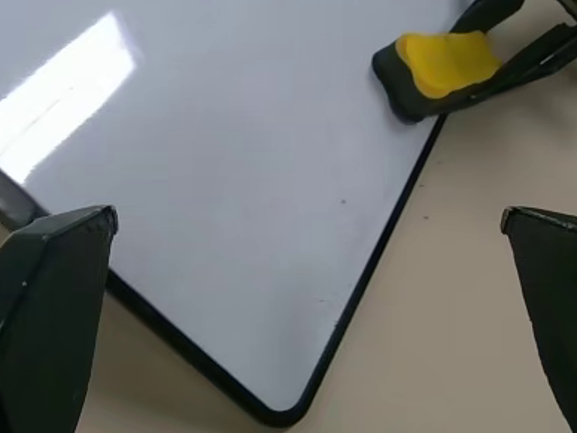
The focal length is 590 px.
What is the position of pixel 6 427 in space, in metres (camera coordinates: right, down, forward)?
(-0.030, 0.022, 0.061)

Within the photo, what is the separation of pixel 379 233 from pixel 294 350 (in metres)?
0.064

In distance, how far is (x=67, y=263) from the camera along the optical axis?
7.9cm

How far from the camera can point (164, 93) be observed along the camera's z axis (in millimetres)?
194

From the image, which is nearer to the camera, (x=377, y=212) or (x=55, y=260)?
(x=55, y=260)

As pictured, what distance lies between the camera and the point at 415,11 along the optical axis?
29.8cm

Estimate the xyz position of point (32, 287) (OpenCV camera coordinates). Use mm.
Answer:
(-30, 8, 67)

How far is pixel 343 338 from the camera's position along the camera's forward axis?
0.699 ft

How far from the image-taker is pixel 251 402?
18.4 cm

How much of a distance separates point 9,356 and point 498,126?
26.6 centimetres

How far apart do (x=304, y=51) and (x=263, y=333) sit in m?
0.119

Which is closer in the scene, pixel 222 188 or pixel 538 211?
pixel 538 211

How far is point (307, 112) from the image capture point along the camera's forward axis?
0.235m

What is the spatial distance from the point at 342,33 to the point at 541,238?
0.617 feet

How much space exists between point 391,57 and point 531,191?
85mm

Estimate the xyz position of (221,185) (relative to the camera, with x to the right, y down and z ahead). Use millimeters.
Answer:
(-23, -11, 200)

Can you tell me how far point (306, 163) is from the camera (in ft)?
0.747

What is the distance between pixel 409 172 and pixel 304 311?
8.8 centimetres

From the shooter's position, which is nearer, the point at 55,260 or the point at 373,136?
the point at 55,260

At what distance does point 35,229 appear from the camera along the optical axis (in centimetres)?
8.2

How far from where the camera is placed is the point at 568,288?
86 millimetres
